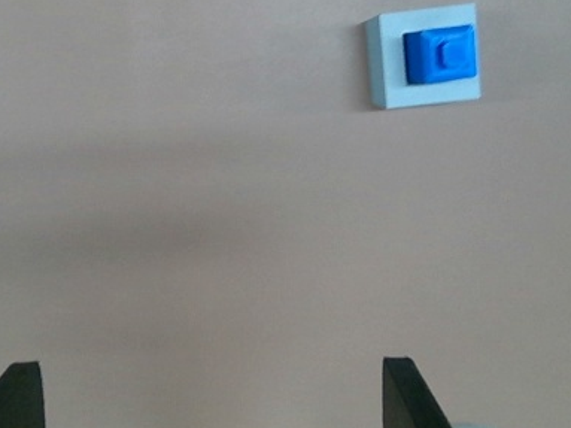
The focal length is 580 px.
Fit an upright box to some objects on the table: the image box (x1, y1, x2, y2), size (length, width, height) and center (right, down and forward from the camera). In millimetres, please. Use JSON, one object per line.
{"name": "light blue square block", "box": [367, 4, 482, 109], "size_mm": [99, 91, 80], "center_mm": [135, -159, 585]}

